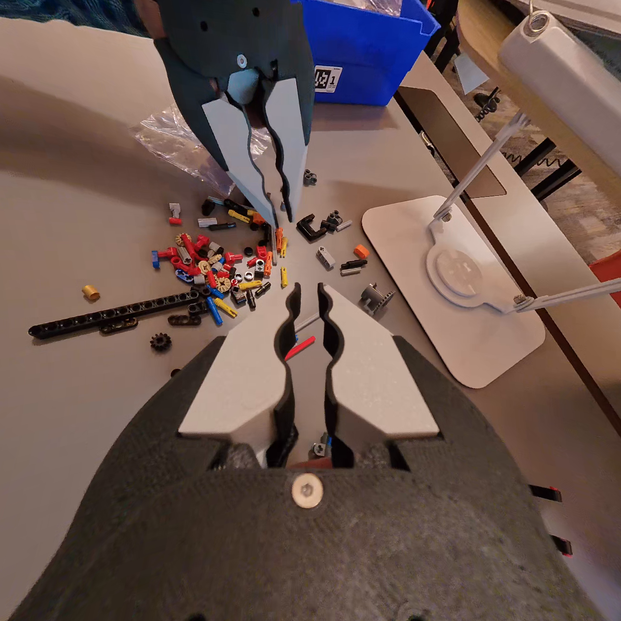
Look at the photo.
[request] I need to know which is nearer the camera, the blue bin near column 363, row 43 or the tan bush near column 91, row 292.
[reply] The tan bush.
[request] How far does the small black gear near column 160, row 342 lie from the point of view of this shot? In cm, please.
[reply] 19.2 centimeters.
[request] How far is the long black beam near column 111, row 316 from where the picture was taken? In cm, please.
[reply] 18.5 centimeters.
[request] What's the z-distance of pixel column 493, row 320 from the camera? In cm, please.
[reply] 29.7 centimeters.
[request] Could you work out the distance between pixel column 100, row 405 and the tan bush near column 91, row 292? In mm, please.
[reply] 79 millimeters.
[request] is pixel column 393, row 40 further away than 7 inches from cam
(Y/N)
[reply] Y.
